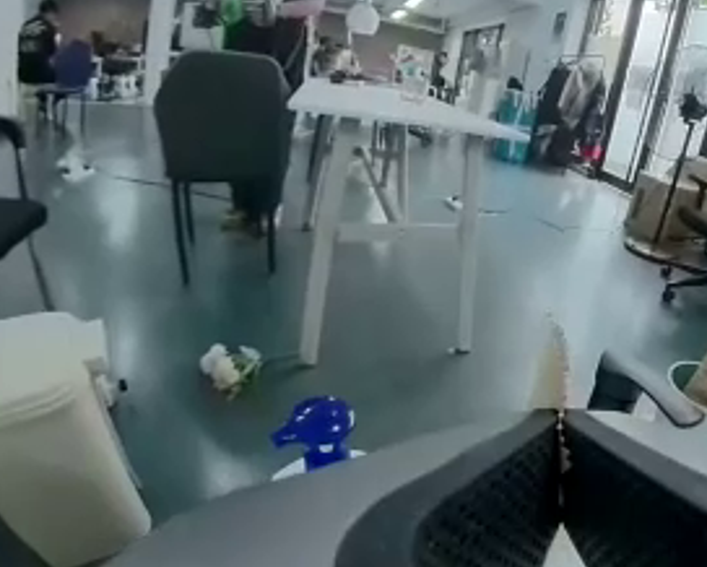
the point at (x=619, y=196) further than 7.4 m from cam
no

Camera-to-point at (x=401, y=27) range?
Roughly 6.25 m from the viewpoint.

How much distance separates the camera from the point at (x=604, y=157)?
Around 3.65 m.

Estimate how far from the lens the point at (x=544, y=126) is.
I'd say 4.06 m.

